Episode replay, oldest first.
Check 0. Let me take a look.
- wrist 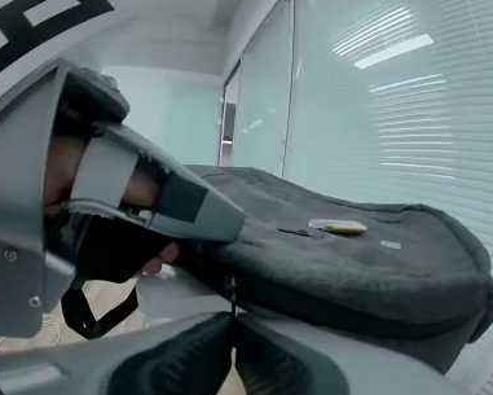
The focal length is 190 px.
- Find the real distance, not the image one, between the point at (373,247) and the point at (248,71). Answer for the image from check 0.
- 214 cm
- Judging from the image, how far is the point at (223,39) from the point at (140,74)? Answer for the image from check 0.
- 145 cm
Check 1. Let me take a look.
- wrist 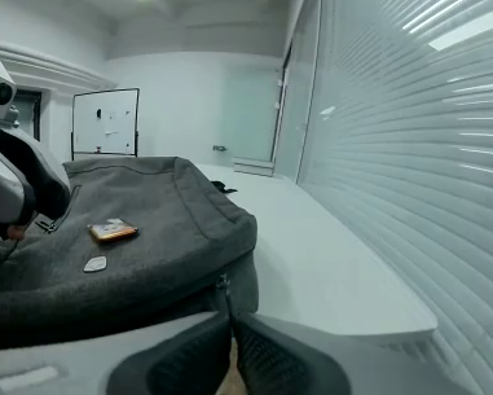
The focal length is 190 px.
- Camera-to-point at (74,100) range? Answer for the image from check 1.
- 225 cm
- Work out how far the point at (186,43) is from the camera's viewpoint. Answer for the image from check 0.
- 263 cm
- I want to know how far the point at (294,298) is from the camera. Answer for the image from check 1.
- 18 cm
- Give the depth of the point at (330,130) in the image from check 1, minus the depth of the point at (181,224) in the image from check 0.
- 58 cm
